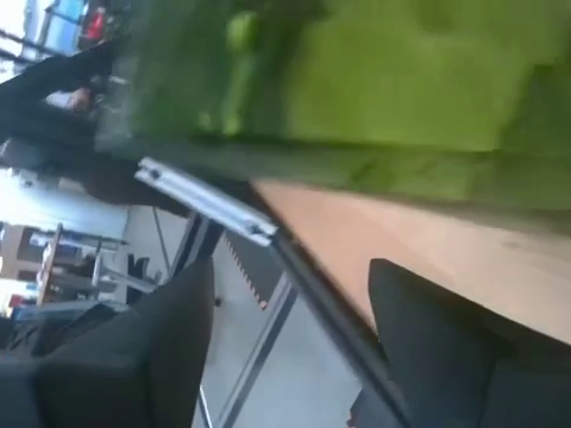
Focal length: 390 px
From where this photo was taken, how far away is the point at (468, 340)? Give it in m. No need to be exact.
The estimated depth of the point at (468, 340) from the camera is 0.07 m.

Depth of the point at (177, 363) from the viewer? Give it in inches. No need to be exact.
Relative to the camera, the point at (177, 363) sits at a depth of 3 in.

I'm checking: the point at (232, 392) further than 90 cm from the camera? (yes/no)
yes

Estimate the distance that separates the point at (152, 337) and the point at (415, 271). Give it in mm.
distance from the point at (152, 337) to the point at (415, 271) is roughly 172 mm

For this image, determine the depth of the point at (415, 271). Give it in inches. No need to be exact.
The estimated depth of the point at (415, 271) from the camera is 8 in.

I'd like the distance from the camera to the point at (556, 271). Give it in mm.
The camera sees the point at (556, 271) at a depth of 151 mm.

